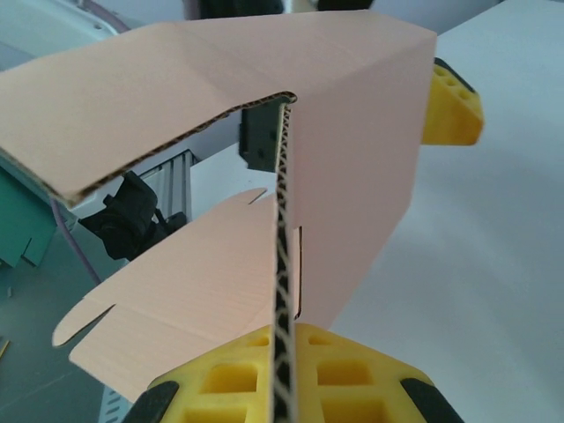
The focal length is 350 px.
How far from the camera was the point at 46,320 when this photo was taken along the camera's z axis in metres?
0.55

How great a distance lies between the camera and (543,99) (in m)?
0.43

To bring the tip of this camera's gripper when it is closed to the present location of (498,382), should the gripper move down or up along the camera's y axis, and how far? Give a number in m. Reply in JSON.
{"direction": "down", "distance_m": 0.095}

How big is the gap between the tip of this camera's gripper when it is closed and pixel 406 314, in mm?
263

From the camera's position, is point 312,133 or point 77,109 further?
point 312,133

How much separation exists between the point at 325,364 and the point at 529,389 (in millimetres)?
265

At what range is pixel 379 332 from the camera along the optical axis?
32.1 cm

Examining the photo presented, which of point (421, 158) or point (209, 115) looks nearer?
point (209, 115)

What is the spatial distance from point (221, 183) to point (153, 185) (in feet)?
0.62

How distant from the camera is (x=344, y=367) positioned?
7.2 centimetres

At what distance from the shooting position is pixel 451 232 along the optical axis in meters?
0.36

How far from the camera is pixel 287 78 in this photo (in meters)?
0.12

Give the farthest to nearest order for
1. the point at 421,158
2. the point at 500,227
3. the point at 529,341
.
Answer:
the point at 421,158
the point at 500,227
the point at 529,341

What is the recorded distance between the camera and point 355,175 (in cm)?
15.5

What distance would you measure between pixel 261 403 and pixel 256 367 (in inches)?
0.51

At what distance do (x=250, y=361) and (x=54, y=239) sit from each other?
823mm

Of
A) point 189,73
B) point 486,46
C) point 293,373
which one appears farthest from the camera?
point 486,46

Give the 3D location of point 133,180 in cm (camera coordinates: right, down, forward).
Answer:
(-18.9, -3.8, 43.2)

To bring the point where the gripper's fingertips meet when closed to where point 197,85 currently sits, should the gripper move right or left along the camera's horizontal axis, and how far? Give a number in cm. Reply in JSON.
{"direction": "left", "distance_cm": 2.8}

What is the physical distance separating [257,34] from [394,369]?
0.430ft

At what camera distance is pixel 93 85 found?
97 millimetres

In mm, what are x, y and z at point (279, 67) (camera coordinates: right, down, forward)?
(-2, -52, 124)

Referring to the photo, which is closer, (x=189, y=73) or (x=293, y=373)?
(x=293, y=373)

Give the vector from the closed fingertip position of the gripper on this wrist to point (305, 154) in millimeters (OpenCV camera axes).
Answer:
(6, -55, 28)

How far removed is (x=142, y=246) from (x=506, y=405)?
415mm

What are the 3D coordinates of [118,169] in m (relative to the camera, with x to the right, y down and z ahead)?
(-0.038, -0.009, 0.078)

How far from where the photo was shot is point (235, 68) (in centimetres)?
11.8
